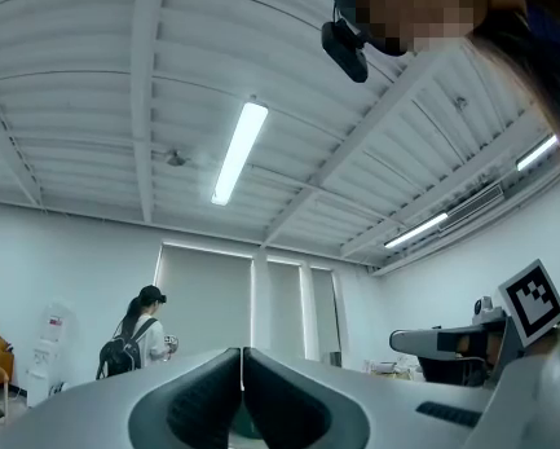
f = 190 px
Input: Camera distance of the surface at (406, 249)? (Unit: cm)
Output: 461 centimeters
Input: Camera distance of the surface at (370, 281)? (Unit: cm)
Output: 491 centimeters
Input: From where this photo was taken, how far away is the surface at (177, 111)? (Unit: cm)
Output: 165 centimeters
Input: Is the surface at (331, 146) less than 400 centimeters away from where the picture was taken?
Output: yes
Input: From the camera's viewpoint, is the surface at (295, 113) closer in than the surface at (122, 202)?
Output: yes
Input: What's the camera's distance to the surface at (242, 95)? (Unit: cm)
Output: 165 centimeters
